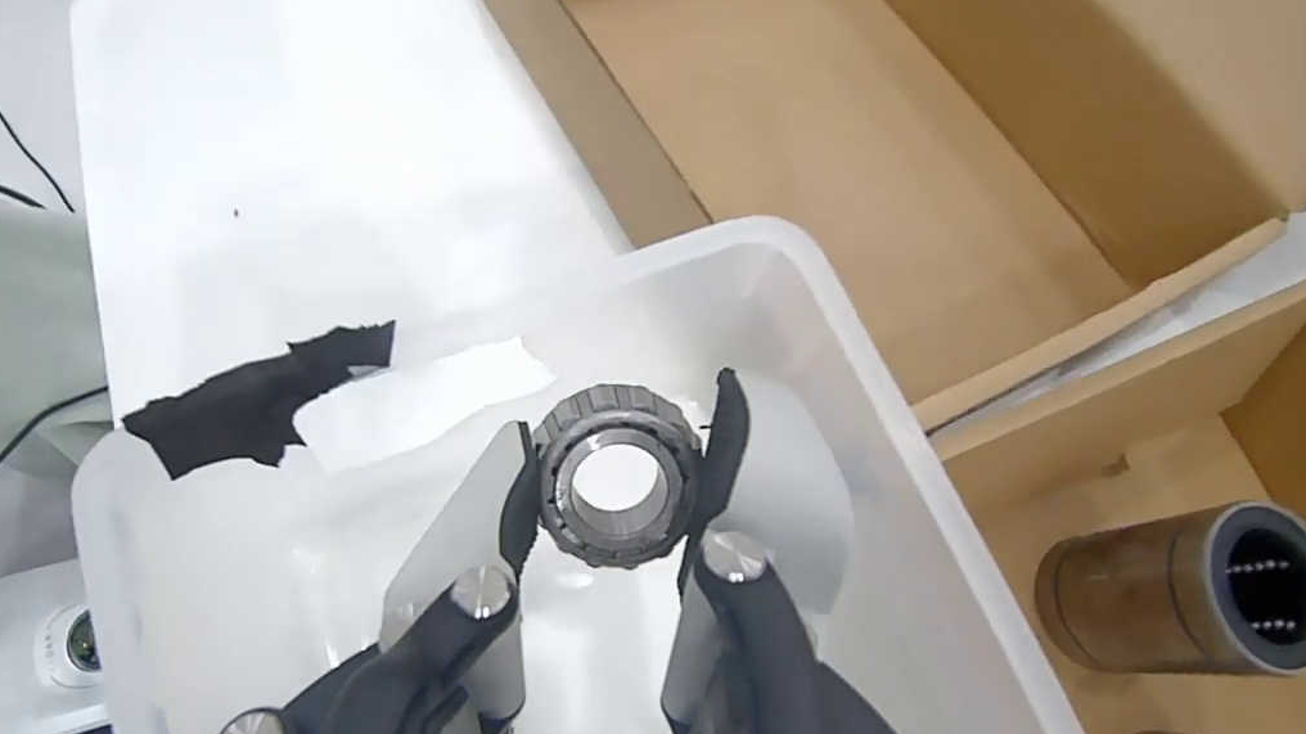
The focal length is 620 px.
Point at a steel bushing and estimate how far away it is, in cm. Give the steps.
Pixel: (604, 414)
Endpoints: (617, 384), (617, 566)
Apparent span = 566 - 384 = 182 px
Real span: about 3.8 cm
Distance from the camera = focal length * real span / apparent span = 620 * 3.8 / 182 = 12.9 cm
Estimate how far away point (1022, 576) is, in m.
0.23
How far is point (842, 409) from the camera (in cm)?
16.3
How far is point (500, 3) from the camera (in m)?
0.29
